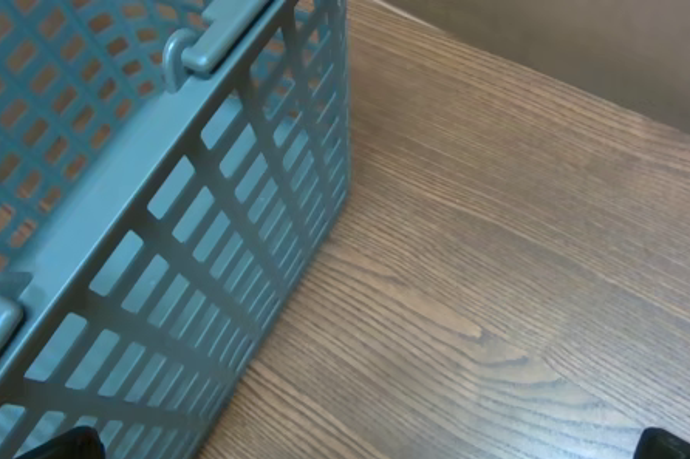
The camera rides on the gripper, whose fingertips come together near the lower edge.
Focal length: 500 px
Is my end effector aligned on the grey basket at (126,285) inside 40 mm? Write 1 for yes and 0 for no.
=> 0
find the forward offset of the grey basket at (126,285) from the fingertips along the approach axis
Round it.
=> 0.11 m
